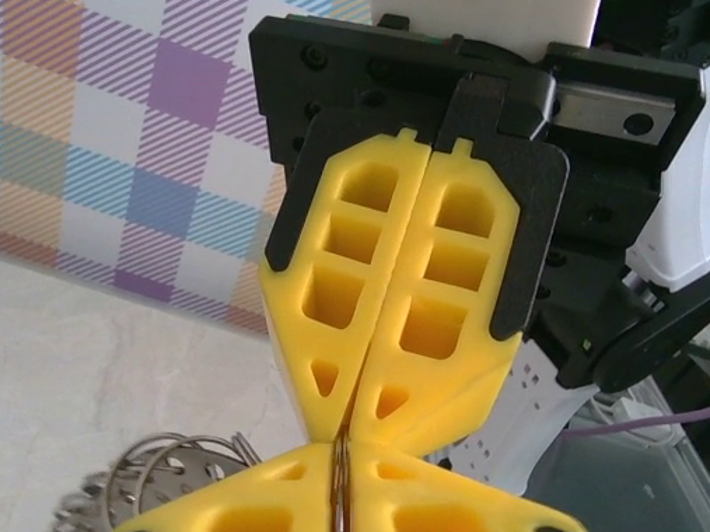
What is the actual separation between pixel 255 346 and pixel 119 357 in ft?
0.60

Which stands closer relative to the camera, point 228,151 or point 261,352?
point 228,151

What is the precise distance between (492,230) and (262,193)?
26.00 inches

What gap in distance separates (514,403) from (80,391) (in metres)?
0.47

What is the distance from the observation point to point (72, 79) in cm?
65.7

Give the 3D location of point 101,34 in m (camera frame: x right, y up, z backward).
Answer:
(-0.296, 0.271, -0.627)

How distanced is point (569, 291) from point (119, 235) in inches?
29.26

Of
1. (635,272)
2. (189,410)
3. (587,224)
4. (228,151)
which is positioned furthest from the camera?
(228,151)

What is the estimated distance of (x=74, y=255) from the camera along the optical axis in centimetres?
80.1

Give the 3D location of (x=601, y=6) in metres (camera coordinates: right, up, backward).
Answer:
(0.093, 0.098, -0.208)

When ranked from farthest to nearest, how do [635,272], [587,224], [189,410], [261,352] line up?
[261,352] > [189,410] > [635,272] > [587,224]

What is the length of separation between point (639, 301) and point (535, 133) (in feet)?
0.98

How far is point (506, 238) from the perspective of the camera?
0.10m

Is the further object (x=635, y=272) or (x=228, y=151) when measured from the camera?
(x=228, y=151)

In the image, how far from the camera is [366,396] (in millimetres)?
96

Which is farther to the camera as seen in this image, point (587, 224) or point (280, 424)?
point (280, 424)

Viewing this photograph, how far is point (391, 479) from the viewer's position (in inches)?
3.10

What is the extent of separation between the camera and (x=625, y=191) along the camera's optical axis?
13.3 centimetres

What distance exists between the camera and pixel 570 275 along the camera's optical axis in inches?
6.00

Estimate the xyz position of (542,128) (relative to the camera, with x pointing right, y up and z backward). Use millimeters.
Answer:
(38, 28, -112)

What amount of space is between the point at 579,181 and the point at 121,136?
2.237 feet

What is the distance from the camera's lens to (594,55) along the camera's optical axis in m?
0.12

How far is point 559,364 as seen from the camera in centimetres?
40.1
